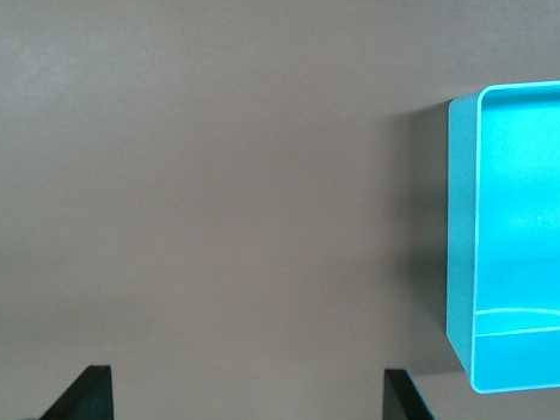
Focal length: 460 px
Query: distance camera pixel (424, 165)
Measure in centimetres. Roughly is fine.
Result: 54 cm
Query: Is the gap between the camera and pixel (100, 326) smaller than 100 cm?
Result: yes
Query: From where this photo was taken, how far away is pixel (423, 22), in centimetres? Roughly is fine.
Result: 50 cm
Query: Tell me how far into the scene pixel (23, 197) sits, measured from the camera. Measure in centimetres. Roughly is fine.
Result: 54 cm
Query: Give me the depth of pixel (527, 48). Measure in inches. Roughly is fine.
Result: 20 in
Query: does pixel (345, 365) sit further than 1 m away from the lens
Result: no
